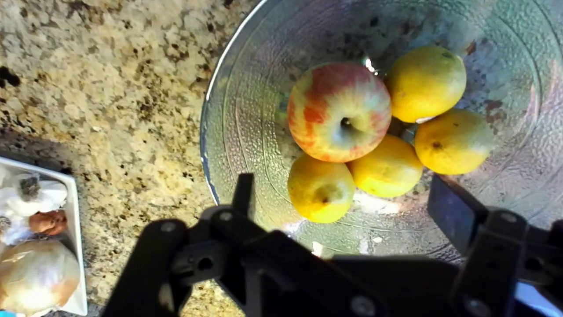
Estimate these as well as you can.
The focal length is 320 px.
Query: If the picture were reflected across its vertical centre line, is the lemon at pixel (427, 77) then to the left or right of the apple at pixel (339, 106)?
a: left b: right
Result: a: left
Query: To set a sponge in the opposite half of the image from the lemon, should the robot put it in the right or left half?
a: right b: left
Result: b: left
